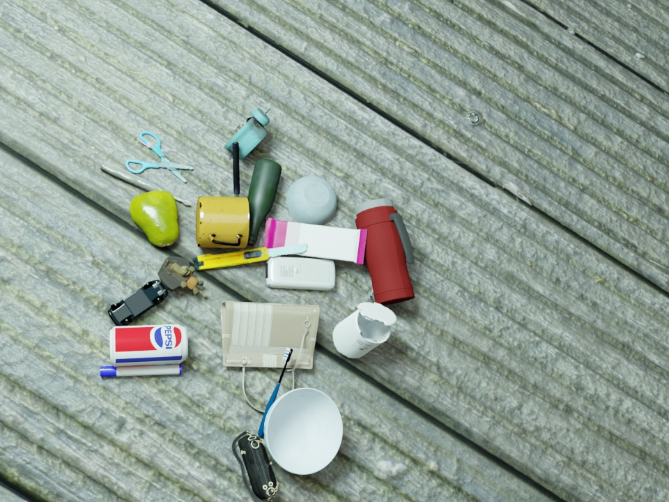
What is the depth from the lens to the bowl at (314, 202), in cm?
128.5
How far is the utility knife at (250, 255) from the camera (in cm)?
122.5
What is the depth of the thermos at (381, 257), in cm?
124.6
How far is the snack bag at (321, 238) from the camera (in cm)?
124.3
